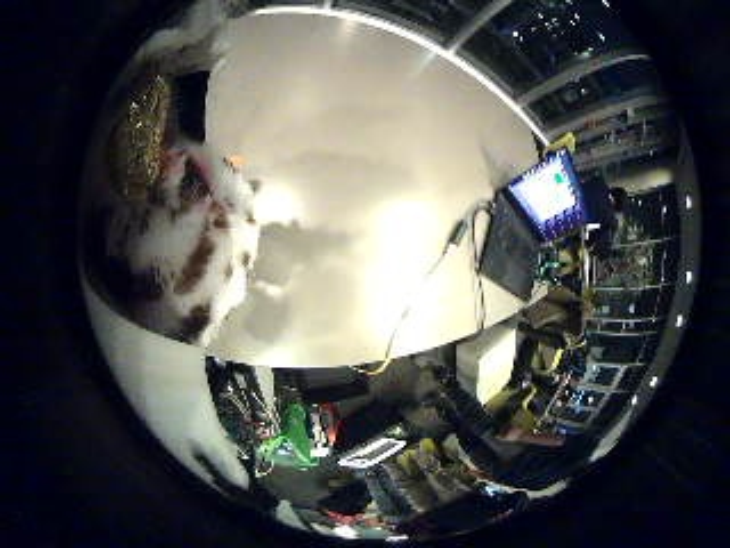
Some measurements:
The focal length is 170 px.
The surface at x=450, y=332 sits 33.8 centimeters from the camera.
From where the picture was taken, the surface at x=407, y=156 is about 33.8 centimeters away.
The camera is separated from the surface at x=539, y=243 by 54.0 centimeters.
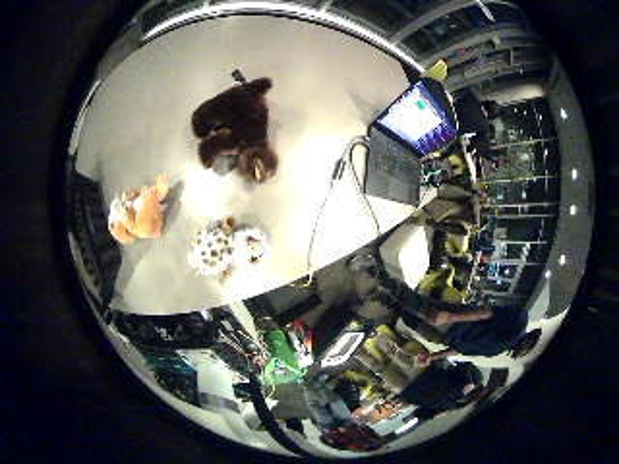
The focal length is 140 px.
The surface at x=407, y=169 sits 56.9 centimeters from the camera.
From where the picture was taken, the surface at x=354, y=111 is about 46.3 centimeters away.
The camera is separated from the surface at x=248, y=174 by 25.4 centimeters.
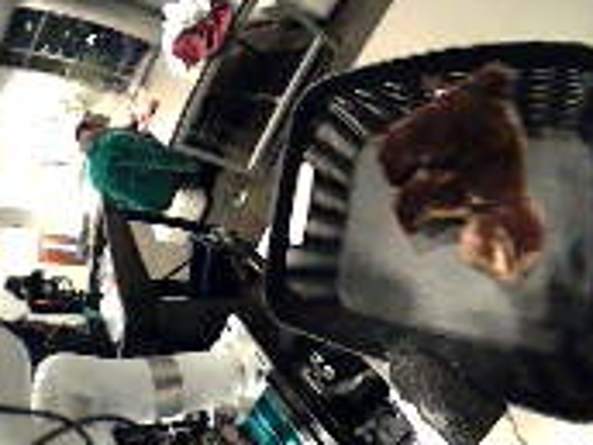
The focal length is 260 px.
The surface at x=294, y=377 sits 36.4 centimeters from the camera.
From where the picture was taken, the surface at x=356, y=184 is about 40.4 centimeters away.
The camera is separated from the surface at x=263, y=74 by 193.1 centimeters.
